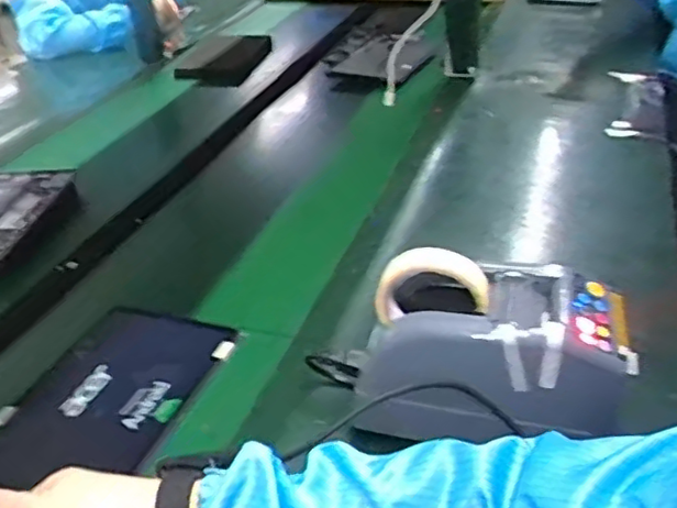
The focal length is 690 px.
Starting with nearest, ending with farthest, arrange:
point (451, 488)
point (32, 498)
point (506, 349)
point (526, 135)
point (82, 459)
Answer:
point (451, 488)
point (32, 498)
point (506, 349)
point (82, 459)
point (526, 135)

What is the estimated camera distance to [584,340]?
0.52 m

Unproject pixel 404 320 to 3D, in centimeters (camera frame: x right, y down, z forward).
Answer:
(5.4, 5.4, 56.0)

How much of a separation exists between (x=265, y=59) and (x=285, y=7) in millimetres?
585

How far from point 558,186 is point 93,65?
1206mm

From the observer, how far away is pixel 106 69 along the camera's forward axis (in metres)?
1.72

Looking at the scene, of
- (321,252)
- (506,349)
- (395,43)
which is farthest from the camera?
(395,43)

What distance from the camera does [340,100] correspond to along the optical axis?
56.68 inches

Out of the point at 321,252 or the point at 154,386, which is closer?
the point at 154,386

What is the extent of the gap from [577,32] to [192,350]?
1.28 m

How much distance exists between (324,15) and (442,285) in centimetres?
154.9

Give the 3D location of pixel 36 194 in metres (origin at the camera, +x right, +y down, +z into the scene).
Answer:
(-0.436, -0.087, 1.002)

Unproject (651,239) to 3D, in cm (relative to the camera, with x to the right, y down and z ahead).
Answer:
(48.2, -2.3, 107.0)

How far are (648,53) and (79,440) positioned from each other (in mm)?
1242

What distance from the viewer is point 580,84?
4.216 feet

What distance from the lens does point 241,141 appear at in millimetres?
1614

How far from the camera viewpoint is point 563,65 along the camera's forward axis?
1.36 m

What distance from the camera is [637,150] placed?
43.42 inches

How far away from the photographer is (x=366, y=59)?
59.36 inches

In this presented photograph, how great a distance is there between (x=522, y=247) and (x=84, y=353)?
54.5 cm

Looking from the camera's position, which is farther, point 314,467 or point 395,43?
point 395,43

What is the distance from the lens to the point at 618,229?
1025 mm

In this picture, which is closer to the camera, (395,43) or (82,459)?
(82,459)
